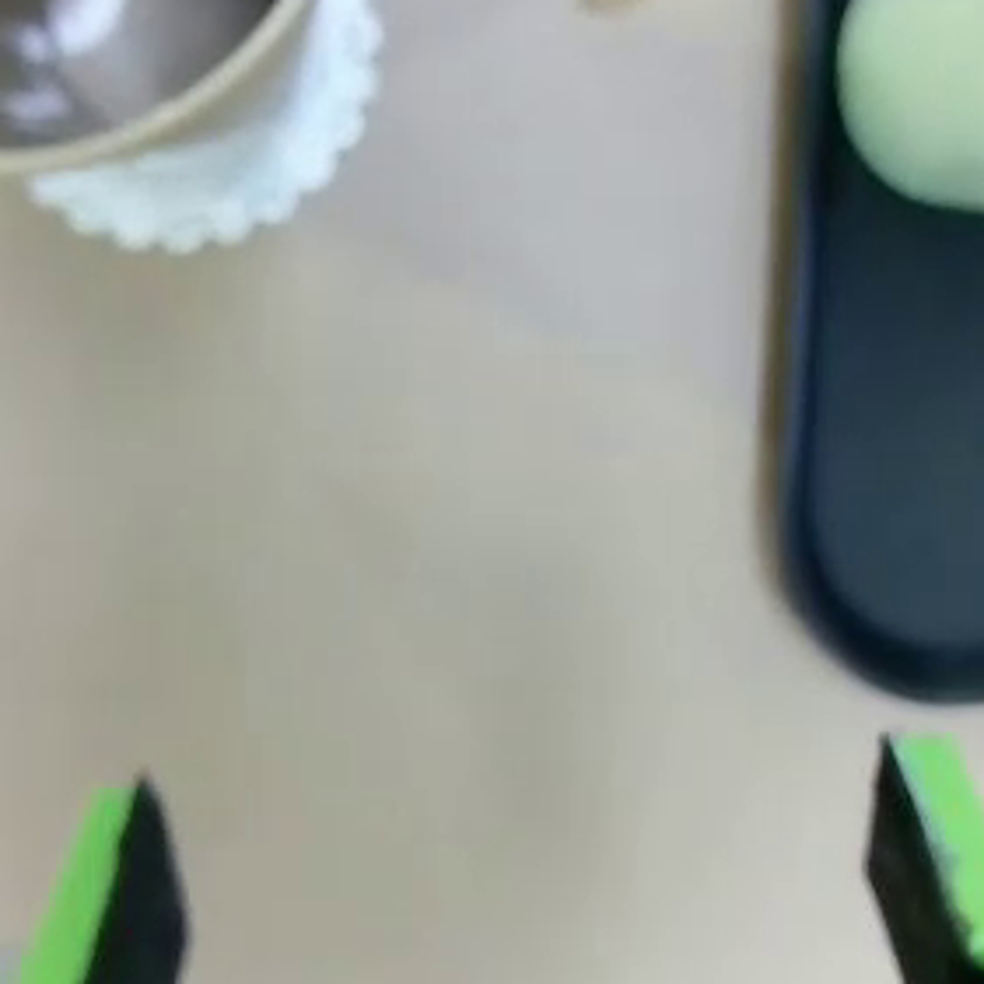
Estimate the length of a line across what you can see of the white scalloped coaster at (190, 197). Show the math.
True span ≈ 8.2 cm
Edges: (109, 239), (381, 30)
Span in the image = √((381 - 109)² + (239 - 30)²) = 343 px
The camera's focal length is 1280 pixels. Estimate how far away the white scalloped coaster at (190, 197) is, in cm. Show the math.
Distance = focal length × true span / span in the image = 1280 × 8.2 / 343 = 30.6 cm
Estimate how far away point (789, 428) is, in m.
0.304
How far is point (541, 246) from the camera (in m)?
0.308
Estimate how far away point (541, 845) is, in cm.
32.6
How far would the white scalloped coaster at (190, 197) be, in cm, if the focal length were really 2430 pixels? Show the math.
Distance = focal length × true span / span in the image = 2430 × 8.2 / 343 = 58.1 cm
